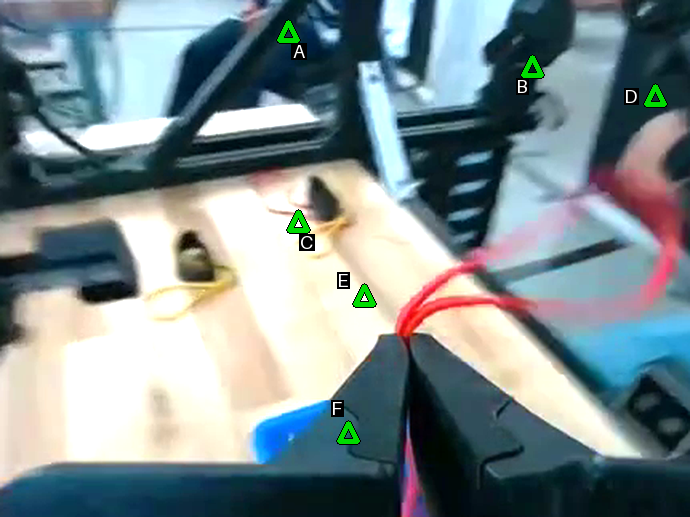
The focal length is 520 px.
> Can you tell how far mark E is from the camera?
about 42.2 cm
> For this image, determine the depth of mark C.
about 50.5 cm
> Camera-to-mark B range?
about 65.7 cm
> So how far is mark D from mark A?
about 191.7 cm
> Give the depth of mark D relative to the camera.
about 192.0 cm
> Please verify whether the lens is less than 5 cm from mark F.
nope
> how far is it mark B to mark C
about 38.4 cm
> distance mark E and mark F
about 35.8 cm
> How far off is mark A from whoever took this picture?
about 50.3 cm
